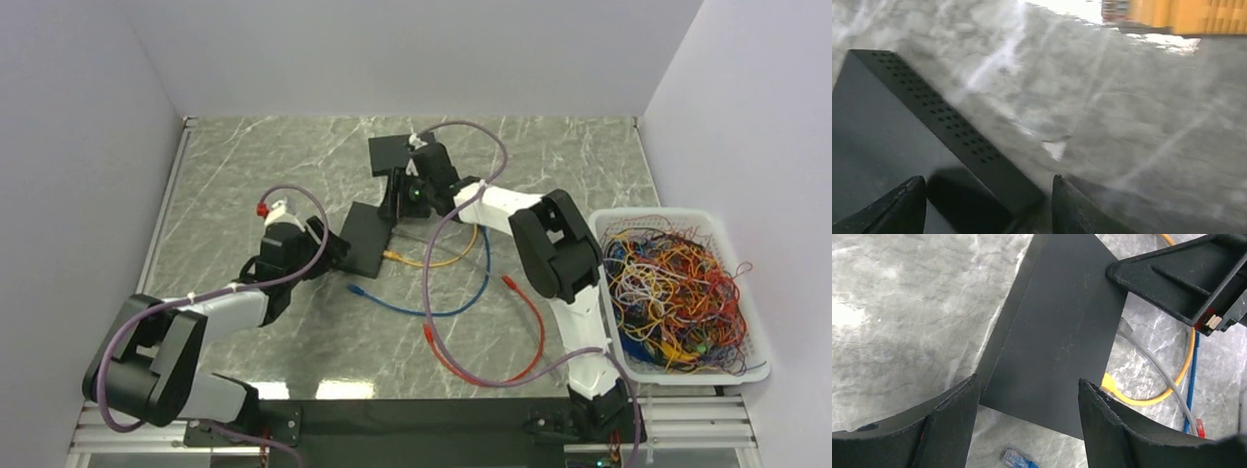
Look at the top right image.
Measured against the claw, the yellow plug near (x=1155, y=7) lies right.
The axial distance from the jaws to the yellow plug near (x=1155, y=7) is 0.8 in.
